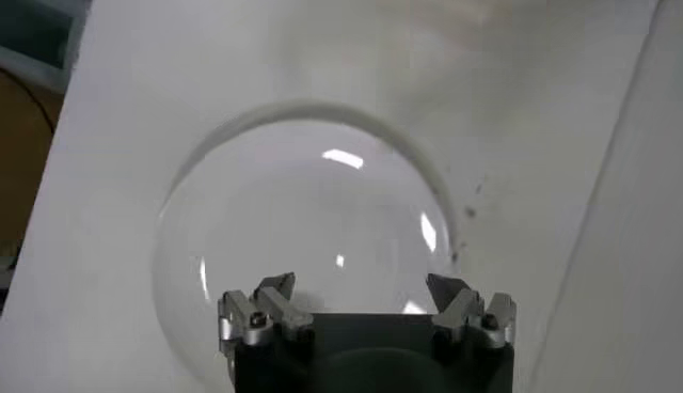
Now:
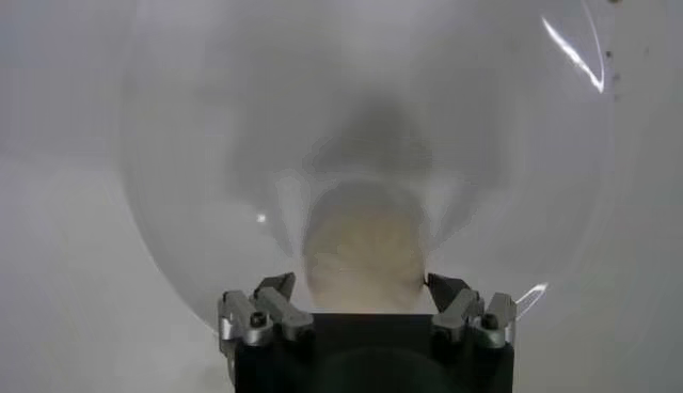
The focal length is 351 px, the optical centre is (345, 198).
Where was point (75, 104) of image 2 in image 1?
[132, 204]
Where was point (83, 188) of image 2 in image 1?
[121, 255]
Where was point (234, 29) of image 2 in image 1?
[242, 186]
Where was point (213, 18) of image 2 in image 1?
[231, 179]
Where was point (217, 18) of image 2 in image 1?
[233, 179]
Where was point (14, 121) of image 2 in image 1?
[91, 207]
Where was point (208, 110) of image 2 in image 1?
[214, 228]
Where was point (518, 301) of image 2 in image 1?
hidden
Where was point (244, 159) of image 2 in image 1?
[228, 260]
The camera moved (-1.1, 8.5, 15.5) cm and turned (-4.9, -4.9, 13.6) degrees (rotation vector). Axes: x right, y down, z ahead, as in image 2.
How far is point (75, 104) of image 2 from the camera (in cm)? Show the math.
Same point in image 1: (132, 204)
Lens distortion: small
Corrected for the turn = (132, 204) rotated by (4.9, 4.9, -13.6) degrees = (175, 219)
Disparity in y = 219 - 104 = 115 px
Pixels from centre = 219 - 198 = 21 px
Depth = (focal length × move down - pixels from centre × move ahead) / disparity = (351 × 8.5 - 21 × 15.5) / 115 = (2983.5 - 325.5) / 115 = 2658 / 115 = 23.1 cm
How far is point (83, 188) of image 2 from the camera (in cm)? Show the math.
Same point in image 1: (121, 255)
Lens distortion: small
Corrected for the turn = (121, 255) rotated by (4.9, 4.9, -13.6) degrees = (179, 267)
Disparity in x = 179 - 83 = 96 px
Pixels from centre = 179 - 345 = -166 px
Depth = (focal length × move right - pixels from centre × move ahead) / disparity = (351 × (-1.1) - (-166) × 15.5) / 96 = (-386.1 - (-2573)) / 96 = 2186.9 / 96 = 22.8 cm
